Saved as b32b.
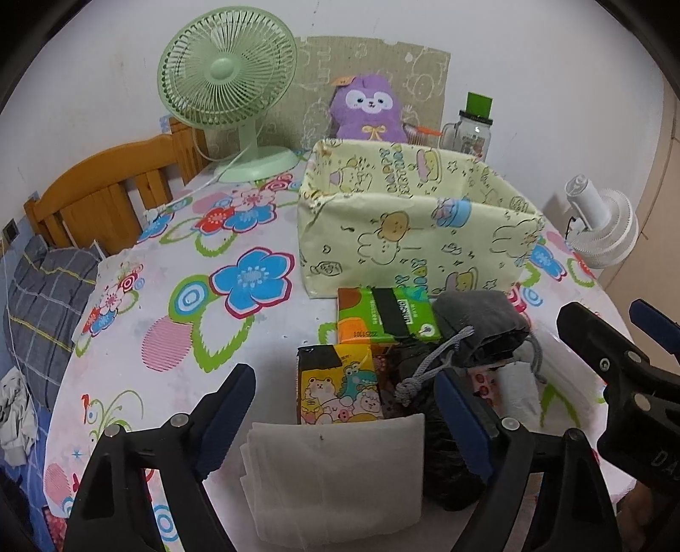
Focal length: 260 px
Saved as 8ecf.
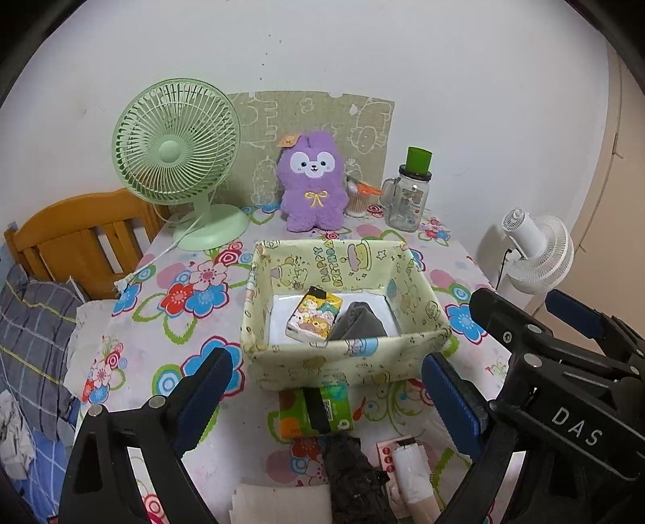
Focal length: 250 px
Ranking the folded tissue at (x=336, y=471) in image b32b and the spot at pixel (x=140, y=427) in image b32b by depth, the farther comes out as the spot at pixel (x=140, y=427) in image b32b.
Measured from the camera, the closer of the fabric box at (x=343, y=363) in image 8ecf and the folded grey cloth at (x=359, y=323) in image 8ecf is the fabric box.
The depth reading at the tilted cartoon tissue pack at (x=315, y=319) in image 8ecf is 12 inches.
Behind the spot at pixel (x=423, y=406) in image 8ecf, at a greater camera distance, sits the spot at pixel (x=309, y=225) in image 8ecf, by 9 inches.
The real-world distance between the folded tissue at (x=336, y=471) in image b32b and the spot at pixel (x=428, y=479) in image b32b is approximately 2 inches.
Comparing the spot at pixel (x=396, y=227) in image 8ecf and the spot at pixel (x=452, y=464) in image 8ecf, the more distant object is the spot at pixel (x=396, y=227) in image 8ecf.
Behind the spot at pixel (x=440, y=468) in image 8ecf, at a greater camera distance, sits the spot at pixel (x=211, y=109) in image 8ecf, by 3 inches.
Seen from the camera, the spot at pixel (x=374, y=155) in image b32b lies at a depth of 10 inches.
